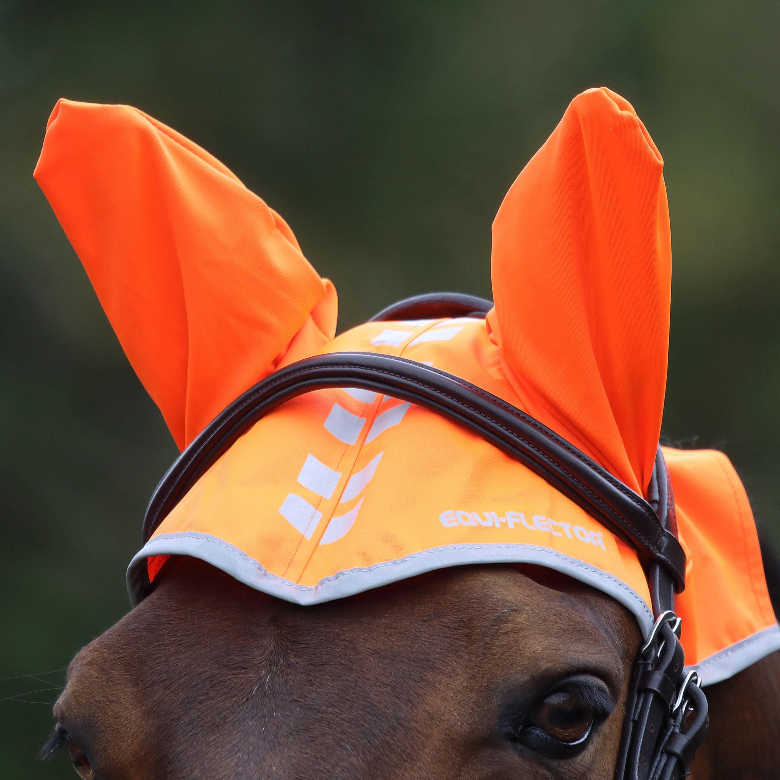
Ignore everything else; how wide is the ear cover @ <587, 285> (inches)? Probably around 3.1 inches.
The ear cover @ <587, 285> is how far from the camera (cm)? It's roughly 53.7 centimetres from the lens.
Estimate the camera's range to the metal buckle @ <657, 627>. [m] Estimated at 0.529 metres.
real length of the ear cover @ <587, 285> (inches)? Best guess, 6.6 inches.
